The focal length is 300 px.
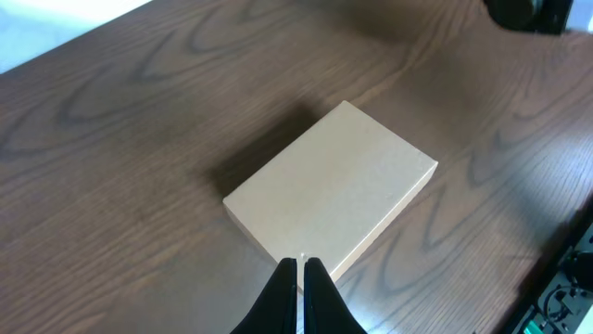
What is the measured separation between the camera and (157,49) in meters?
0.463

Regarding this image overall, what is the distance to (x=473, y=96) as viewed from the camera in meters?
0.544

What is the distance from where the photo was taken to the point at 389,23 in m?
0.553

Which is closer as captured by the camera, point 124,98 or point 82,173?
point 82,173

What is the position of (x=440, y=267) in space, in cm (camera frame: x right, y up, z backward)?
(21.4, -15.1, -45.1)

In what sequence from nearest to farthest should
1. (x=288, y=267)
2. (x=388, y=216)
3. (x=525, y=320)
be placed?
(x=288, y=267)
(x=388, y=216)
(x=525, y=320)

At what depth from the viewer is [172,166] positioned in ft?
1.387

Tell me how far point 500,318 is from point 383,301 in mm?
189

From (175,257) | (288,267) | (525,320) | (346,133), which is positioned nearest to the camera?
(288,267)

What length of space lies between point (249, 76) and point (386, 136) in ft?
0.809

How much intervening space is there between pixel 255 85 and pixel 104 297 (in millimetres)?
353

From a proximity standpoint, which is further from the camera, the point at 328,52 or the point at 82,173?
the point at 328,52

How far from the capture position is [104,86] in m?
0.434

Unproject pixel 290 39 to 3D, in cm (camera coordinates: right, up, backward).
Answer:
(-1.4, 21.7, -50.9)

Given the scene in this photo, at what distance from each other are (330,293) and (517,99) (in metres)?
0.653

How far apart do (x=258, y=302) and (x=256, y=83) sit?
1.465 ft

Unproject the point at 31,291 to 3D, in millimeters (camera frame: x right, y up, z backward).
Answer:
(-322, -149, -358)

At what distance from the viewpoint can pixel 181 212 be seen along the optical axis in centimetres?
40.9

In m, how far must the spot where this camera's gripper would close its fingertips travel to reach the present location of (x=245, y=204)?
0.238

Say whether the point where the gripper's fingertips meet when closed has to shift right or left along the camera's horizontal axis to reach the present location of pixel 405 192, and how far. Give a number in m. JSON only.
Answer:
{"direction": "right", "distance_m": 0.115}

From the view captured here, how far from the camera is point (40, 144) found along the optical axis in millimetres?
400

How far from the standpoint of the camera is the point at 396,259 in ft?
1.454

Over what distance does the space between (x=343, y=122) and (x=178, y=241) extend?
10.48 inches

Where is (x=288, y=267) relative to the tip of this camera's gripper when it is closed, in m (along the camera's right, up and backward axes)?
(-0.002, 0.006, 0.012)

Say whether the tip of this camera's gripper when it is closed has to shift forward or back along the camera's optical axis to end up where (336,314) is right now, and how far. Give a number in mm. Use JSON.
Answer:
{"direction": "back", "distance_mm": 35}

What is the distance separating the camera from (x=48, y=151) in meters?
0.400
